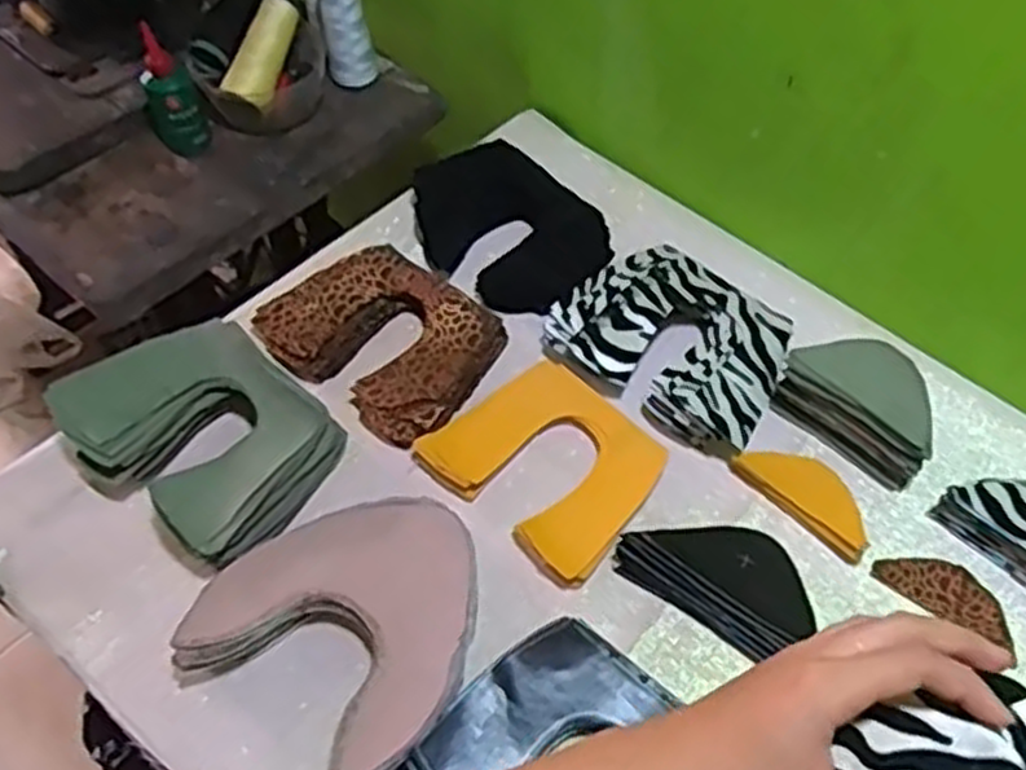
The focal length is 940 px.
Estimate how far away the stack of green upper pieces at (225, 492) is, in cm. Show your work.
Edge pixels: (95, 362), (279, 533)
Actual size: about 17.7 cm
Apparent size = sqrt((279 - 95)^2 + (533 - 362)^2) = 251 px
Depth = focal length * actual size / apparent size = 940 * 17.7 / 251 = 66.3 cm
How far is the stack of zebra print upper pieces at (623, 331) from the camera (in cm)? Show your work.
Edge pixels: (574, 288), (768, 410)
Actual size: about 17.9 cm
Apparent size = sqrt((768 - 574)^2 + (410 - 288)^2) = 229 px
Depth = focal length * actual size / apparent size = 940 * 17.9 / 229 = 73.5 cm
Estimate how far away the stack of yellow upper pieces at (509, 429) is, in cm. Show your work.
Edge pixels: (421, 437), (588, 578)
Actual size: about 15.9 cm
Apparent size = sqrt((588 - 421)^2 + (578 - 437)^2) = 219 px
Depth = focal length * actual size / apparent size = 940 * 15.9 / 219 = 68.2 cm
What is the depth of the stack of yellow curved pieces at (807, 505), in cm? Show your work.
Edge pixels: (734, 456), (862, 557)
Actual size: about 11.8 cm
Apparent size = sqrt((862 - 734)^2 + (557 - 456)^2) = 163 px
Depth = focal length * actual size / apparent size = 940 * 11.8 / 163 = 68.0 cm
